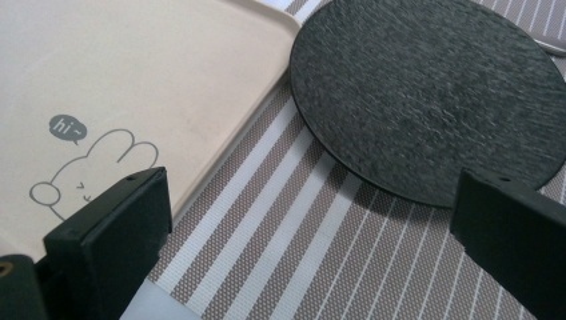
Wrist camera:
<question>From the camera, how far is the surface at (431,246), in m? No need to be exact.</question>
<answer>Estimated at 0.19 metres.</answer>
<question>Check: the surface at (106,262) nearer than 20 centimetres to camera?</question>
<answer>Yep</answer>
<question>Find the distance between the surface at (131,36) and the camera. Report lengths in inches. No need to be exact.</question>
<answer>It's 10 inches away.</answer>
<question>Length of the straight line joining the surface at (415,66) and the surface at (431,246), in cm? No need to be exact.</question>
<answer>Estimated: 14 centimetres.</answer>
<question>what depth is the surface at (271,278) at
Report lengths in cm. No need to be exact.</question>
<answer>Maybe 18 centimetres.</answer>
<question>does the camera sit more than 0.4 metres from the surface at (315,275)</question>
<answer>Nope</answer>
